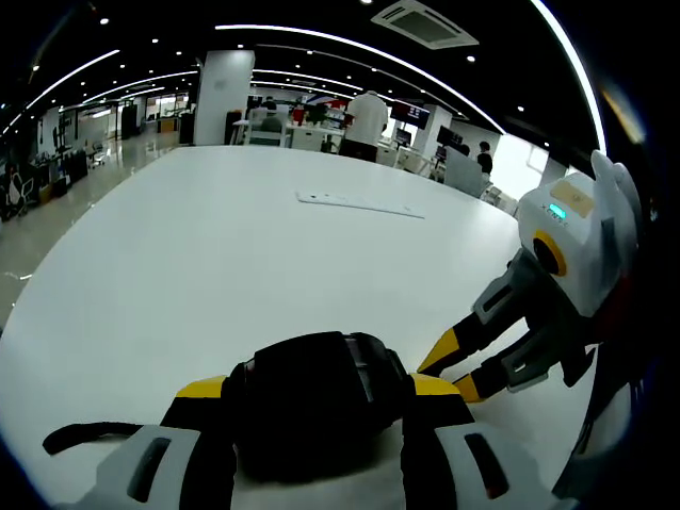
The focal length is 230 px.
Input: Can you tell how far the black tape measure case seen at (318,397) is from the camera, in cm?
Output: Maybe 6.3cm.
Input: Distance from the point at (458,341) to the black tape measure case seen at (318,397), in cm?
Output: Somewhere around 13.2cm.
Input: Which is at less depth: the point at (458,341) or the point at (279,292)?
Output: Looks like the point at (458,341).
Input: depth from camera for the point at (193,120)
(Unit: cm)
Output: Depth: 369.9cm.
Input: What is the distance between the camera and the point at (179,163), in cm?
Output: About 47.6cm.
